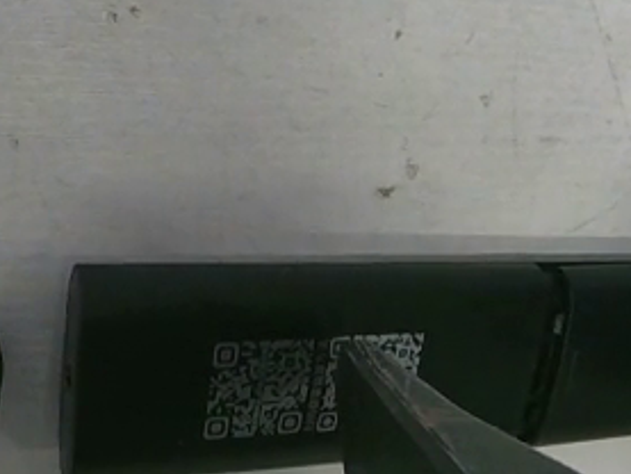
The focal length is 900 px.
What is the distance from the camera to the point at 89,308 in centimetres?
13.7

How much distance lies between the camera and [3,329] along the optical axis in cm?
14.6

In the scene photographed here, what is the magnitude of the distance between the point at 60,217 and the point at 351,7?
0.201ft

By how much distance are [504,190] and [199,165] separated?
63 mm

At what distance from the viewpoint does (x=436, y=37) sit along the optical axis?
165mm

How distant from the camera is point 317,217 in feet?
0.542

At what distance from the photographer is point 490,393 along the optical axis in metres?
0.175

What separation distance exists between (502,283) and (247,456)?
0.057 metres

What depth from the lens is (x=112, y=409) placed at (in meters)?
0.142

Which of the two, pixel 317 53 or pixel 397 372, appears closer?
pixel 397 372

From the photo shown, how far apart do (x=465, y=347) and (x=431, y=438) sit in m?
0.071

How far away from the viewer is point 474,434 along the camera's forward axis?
103 millimetres

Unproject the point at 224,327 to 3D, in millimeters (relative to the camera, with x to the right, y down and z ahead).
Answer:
(-15, 15, 147)

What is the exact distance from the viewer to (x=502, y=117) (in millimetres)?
176

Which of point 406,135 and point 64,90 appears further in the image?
point 406,135

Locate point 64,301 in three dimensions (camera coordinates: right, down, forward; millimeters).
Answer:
(-43, 11, 149)

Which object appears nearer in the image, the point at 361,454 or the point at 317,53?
the point at 361,454

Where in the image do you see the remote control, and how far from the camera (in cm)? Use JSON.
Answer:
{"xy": [472, 345], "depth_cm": 17.0}
